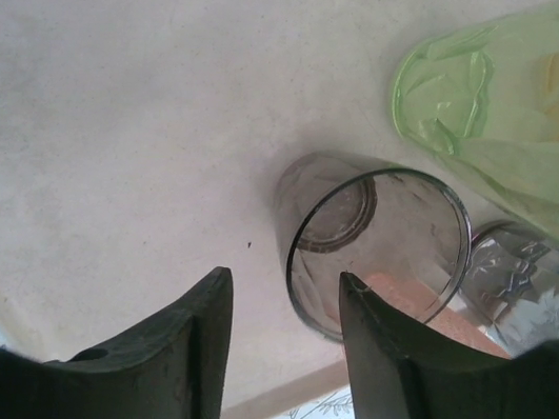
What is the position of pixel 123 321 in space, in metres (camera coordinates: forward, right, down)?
(0.224, -0.086, 0.062)

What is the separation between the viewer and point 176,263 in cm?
21.9

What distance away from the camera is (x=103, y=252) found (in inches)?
8.25

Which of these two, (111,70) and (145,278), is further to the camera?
(145,278)

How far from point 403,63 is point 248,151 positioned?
0.089 meters

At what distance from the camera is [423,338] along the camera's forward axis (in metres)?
0.083

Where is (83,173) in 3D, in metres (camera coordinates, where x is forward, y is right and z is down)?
(0.195, -0.093, -0.017)

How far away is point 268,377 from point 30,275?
0.490ft

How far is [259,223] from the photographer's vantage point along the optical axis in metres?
0.221

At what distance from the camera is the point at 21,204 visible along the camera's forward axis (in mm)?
195

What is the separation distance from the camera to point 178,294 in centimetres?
22.5

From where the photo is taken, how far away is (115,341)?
0.269 feet

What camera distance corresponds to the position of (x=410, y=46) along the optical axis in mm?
206

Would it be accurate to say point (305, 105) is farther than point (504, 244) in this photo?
No

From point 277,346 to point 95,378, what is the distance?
21.8 centimetres

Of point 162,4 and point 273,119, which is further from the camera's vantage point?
point 273,119

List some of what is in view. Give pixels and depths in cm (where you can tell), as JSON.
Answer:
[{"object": "green glass", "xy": [517, 111]}, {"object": "grey glass", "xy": [374, 241]}, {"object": "tray", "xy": [106, 131], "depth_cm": 19.2}]

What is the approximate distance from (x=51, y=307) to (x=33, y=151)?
0.083m
